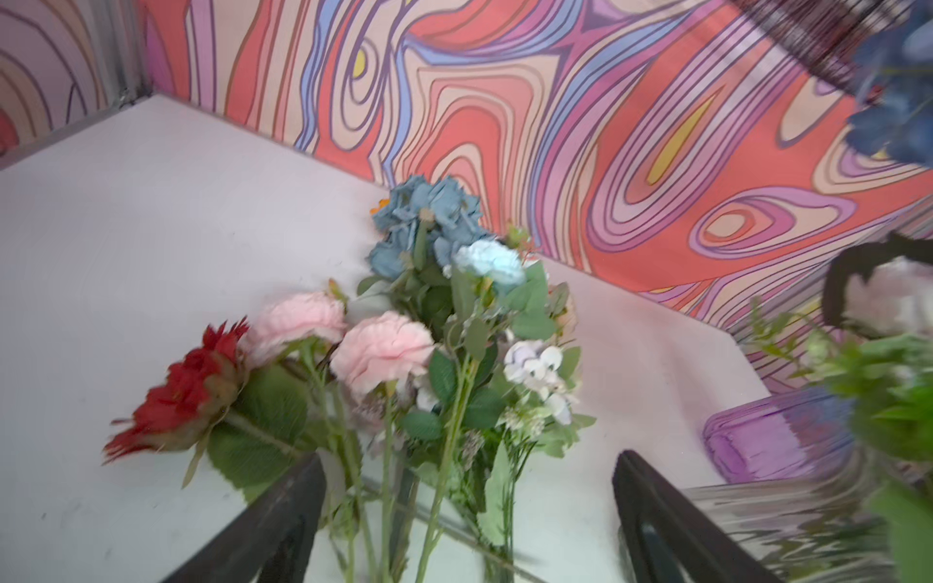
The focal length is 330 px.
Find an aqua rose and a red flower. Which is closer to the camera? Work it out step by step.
Aqua rose: pixel (489, 263), depth ≈ 29.2 cm
Red flower: pixel (193, 389), depth ≈ 18.5 cm
Compare the depths: 18.5 < 29.2
Closer to the camera: red flower
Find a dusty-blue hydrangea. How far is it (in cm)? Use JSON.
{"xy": [423, 222], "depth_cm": 35.4}
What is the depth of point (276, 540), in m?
0.076
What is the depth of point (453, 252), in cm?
32.6
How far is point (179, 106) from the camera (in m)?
0.423
